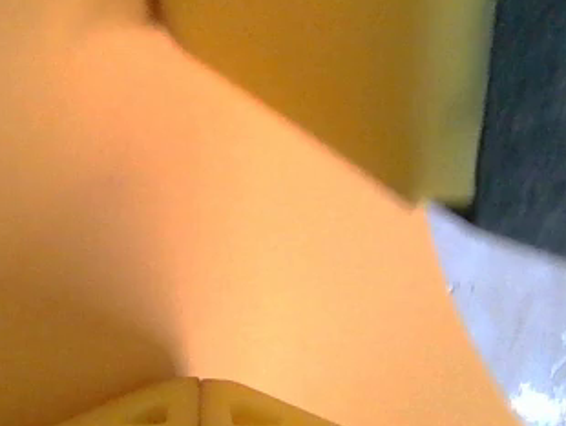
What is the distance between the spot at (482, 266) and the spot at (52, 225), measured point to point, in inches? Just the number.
4.3
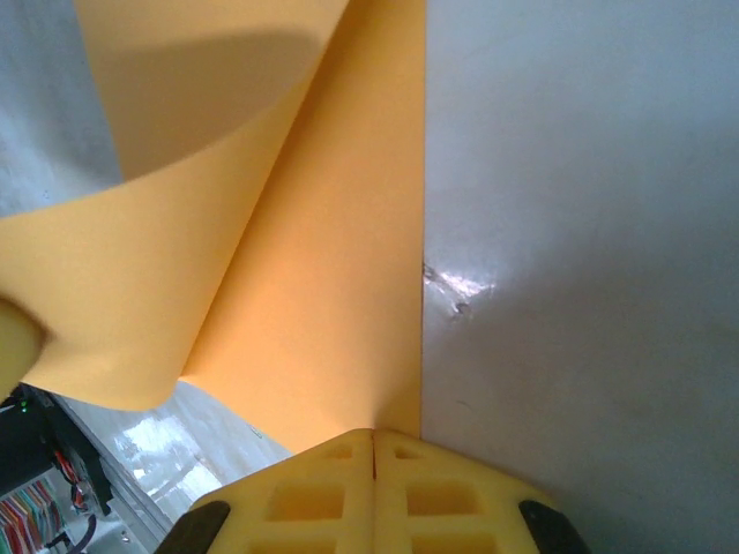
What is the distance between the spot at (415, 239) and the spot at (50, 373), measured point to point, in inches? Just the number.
3.2
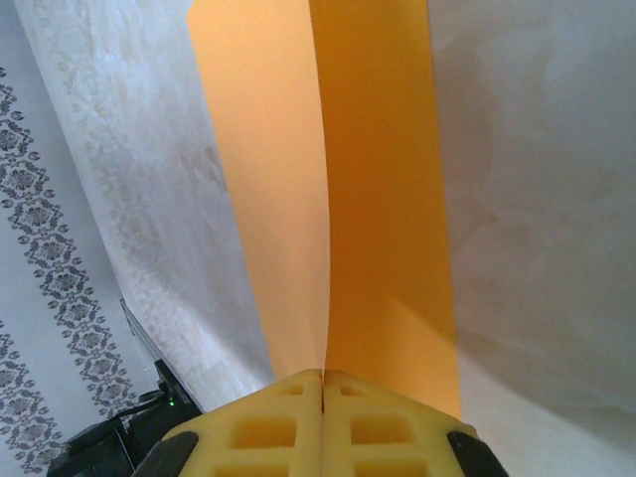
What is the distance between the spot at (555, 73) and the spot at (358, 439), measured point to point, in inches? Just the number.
2.8
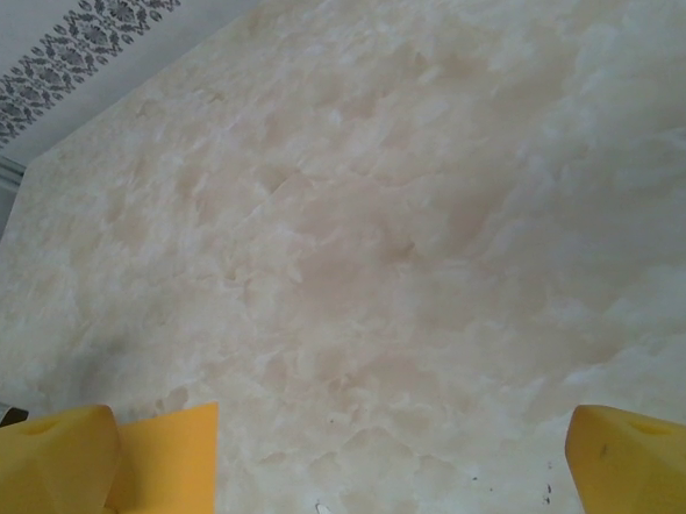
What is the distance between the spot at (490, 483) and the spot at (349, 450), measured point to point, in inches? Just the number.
3.1
